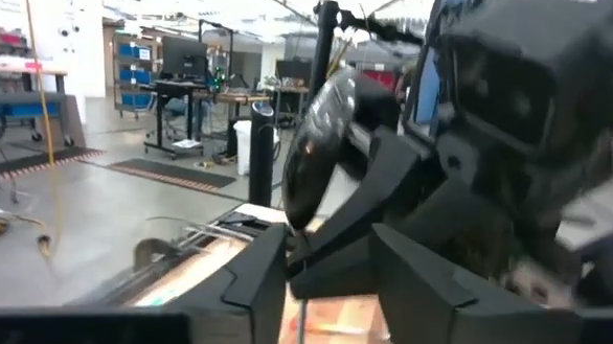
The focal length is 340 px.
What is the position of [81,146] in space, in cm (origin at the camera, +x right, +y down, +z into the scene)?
(-301.4, -33.5, 442.8)

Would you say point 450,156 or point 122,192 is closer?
point 450,156

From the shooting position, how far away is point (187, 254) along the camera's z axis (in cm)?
56.1

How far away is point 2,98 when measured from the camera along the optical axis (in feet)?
9.794

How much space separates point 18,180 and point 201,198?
1.706 m

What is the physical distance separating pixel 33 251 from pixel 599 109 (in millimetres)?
2702

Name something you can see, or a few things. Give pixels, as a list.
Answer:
- handover spoon (317, 146)

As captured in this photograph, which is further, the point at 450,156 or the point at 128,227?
the point at 128,227

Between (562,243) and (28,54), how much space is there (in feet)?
18.075

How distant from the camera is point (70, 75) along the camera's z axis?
446.3 centimetres

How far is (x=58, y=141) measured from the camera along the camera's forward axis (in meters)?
4.213

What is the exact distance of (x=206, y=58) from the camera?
4375 millimetres

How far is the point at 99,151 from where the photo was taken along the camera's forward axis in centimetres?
440.8

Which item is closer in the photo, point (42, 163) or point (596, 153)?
point (596, 153)

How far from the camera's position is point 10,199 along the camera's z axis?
8.866ft

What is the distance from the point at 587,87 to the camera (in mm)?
105

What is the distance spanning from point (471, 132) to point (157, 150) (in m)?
4.988

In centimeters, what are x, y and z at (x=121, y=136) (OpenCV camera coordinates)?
(-282.9, -54.4, 510.6)
